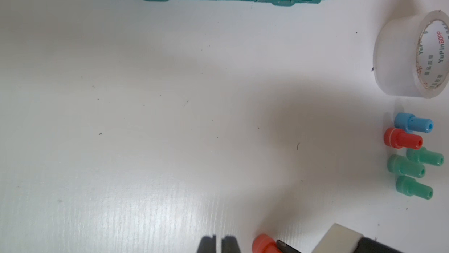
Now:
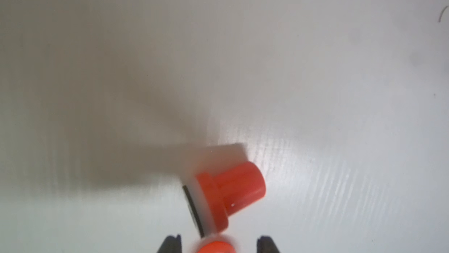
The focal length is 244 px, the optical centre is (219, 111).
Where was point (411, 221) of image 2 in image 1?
[303, 248]
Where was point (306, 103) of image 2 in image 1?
[243, 194]
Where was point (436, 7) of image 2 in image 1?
[293, 145]
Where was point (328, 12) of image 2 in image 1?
[249, 154]
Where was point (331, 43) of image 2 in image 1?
[251, 166]
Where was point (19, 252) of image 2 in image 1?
out of view
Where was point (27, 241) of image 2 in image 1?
out of view
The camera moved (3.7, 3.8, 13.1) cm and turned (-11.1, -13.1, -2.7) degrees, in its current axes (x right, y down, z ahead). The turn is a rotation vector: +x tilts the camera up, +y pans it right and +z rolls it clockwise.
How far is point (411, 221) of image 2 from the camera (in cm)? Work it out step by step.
In image 1: (303, 248)
Lens distortion: small, but non-square pixels can throw off triangulation
Depth by eye ≈ 16.1 cm
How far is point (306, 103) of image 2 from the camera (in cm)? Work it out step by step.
In image 1: (243, 194)
Lens distortion: small, but non-square pixels can throw off triangulation
Depth by eye ≈ 12.0 cm
